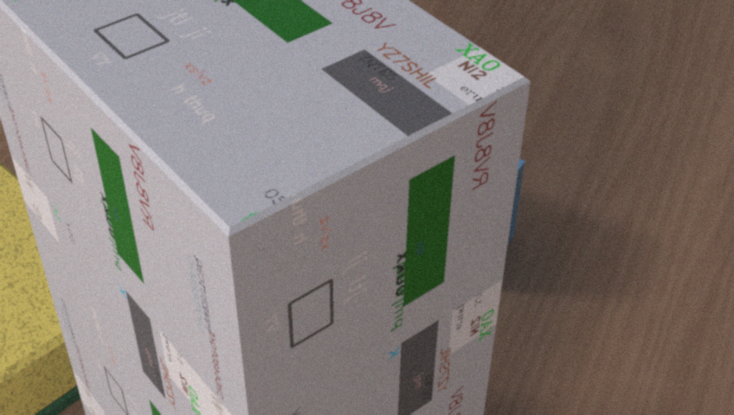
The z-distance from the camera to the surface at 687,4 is fifty-two centimetres.
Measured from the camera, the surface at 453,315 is twenty-one centimetres away.
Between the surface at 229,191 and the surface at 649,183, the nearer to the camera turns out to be the surface at 229,191.
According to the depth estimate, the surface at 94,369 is twenty-seven centimetres from the camera.
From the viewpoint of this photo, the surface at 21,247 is thirty-five centimetres away.
